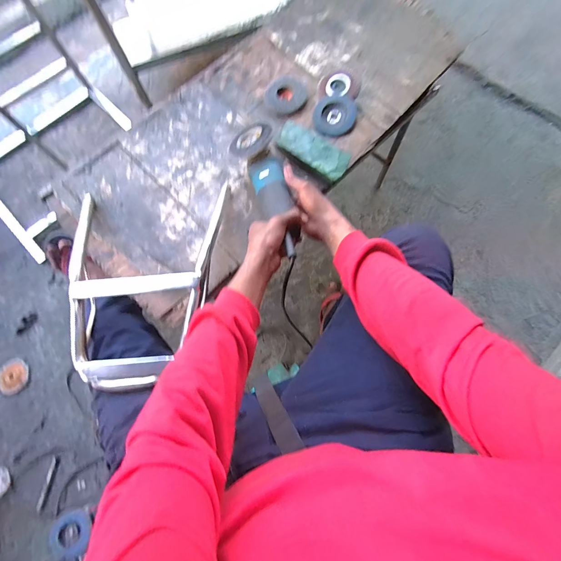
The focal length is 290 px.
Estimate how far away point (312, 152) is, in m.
0.60
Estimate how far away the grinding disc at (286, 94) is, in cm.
66.5
